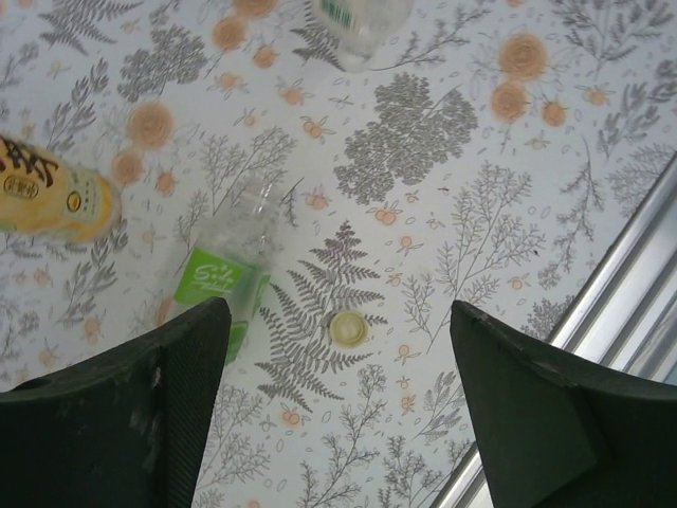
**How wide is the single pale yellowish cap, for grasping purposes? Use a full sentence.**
Edge to edge, the single pale yellowish cap spans 31mm.

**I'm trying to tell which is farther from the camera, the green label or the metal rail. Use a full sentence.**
Given the green label and the metal rail, the farther one from the lens is the metal rail.

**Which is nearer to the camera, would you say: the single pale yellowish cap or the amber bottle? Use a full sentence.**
Of the single pale yellowish cap and the amber bottle, the lower depth value goes to the amber bottle.

